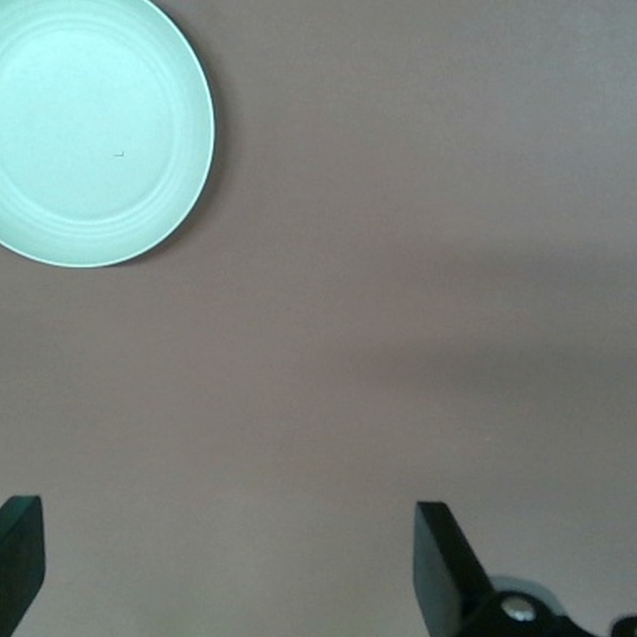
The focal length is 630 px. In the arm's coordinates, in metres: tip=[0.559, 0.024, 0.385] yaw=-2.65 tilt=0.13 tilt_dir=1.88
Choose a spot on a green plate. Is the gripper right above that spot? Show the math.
Green plate: at (67, 119)
Spot straight below the gripper: (268, 246)
Error right in the picture ≈ -0.159 m
Error up in the picture ≈ 0.105 m
Picture right, in the arm's axes = (cos(yaw), sin(yaw)) = (cos(-2.65), sin(-2.65)) = (-0.882, -0.472)
Picture up, in the arm's axes = (-sin(yaw), cos(yaw)) = (0.472, -0.882)
Move = error right × picture right + error up × picture up = -0.159 × (-0.882, -0.472) + 0.105 × (0.472, -0.882) = (0.190, -0.018) m
Goal = tip + move = (0.559, 0.024) + (0.190, -0.018) = (0.749, 0.006) m
Distance to move = √(0.190² + (-0.018)²) = 0.191 m
Lined up (within 0.02 m)? 0.191 ≥ 0.02, so no
